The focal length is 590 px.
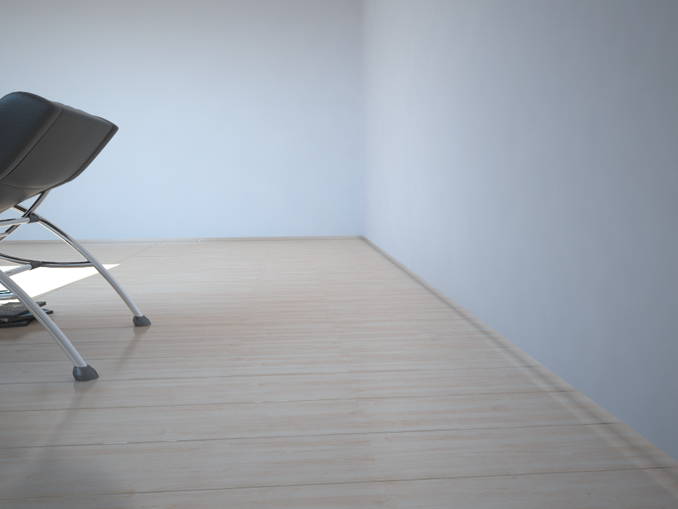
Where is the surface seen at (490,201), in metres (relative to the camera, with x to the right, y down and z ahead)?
(0.64, -0.22, 2.47)

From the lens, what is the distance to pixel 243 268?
4.54 metres

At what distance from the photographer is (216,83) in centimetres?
657

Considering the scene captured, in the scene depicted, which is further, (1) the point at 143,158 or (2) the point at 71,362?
(1) the point at 143,158

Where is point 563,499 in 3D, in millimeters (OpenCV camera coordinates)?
(463, 505, 1212)

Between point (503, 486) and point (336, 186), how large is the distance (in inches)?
225

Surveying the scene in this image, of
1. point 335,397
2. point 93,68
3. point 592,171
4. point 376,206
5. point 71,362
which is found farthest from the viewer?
point 93,68

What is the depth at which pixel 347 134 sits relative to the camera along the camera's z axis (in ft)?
22.2

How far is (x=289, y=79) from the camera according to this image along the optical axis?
6629 millimetres

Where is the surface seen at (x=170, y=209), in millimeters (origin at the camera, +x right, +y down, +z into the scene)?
(-1921, -517, 6695)

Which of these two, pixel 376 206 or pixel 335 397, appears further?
pixel 376 206

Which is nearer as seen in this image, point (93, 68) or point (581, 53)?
point (581, 53)

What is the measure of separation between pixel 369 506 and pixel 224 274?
321 centimetres

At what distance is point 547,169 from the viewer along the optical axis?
6.26ft

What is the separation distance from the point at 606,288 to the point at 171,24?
20.0 feet

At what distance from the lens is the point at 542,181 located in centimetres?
195

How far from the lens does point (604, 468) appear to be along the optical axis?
1342 mm

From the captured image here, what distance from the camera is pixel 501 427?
1567mm

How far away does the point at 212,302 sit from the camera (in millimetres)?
3254

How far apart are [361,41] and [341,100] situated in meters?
0.69

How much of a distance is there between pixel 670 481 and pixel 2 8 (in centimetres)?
733

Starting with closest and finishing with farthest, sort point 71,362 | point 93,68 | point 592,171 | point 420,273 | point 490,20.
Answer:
1. point 592,171
2. point 71,362
3. point 490,20
4. point 420,273
5. point 93,68

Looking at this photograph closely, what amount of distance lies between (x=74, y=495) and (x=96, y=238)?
5.89m
